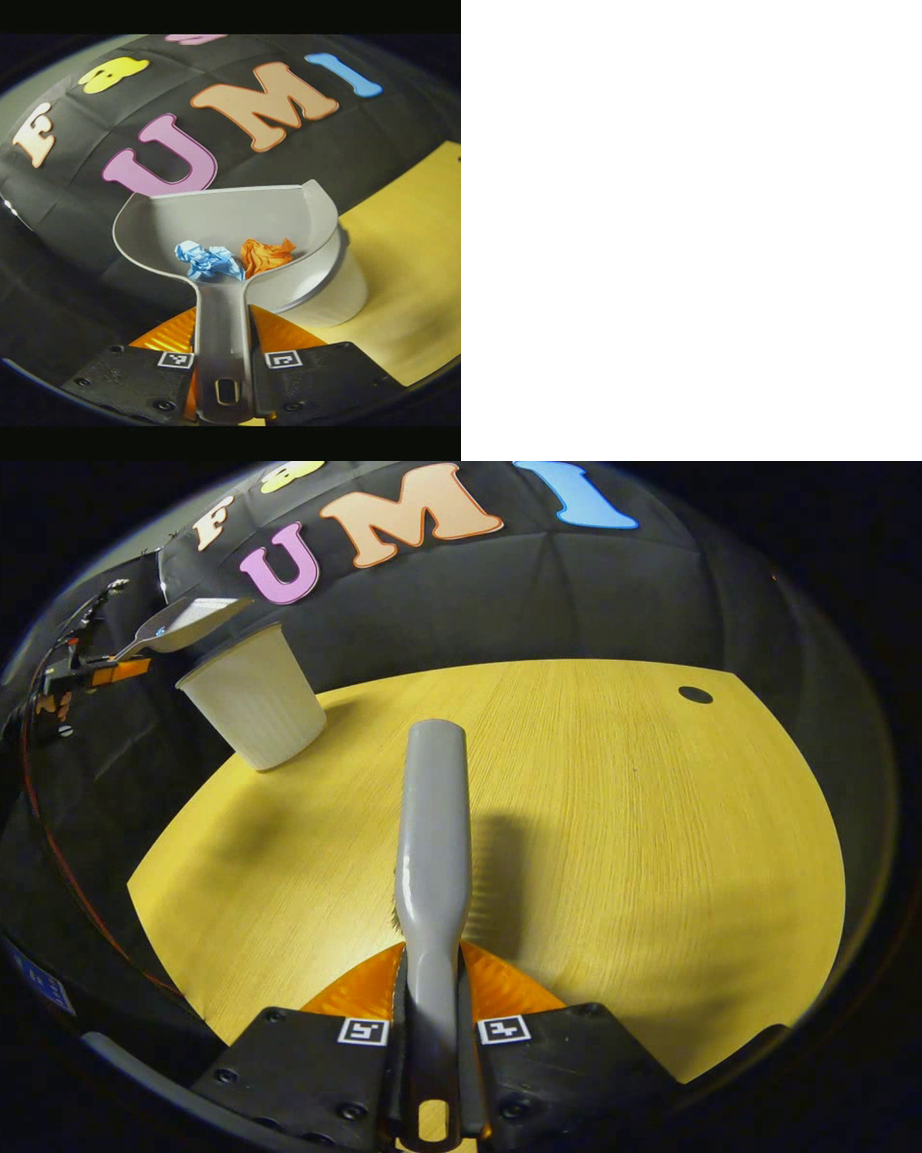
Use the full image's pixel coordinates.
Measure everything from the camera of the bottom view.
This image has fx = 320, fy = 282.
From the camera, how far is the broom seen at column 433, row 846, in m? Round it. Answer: 0.12 meters
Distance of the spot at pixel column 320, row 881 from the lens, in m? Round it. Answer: 0.21 meters
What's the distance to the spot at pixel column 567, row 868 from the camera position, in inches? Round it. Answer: 7 inches
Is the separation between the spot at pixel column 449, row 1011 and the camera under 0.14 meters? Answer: Yes
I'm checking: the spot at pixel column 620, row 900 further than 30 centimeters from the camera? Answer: No
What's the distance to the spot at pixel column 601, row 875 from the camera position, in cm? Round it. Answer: 17 centimeters
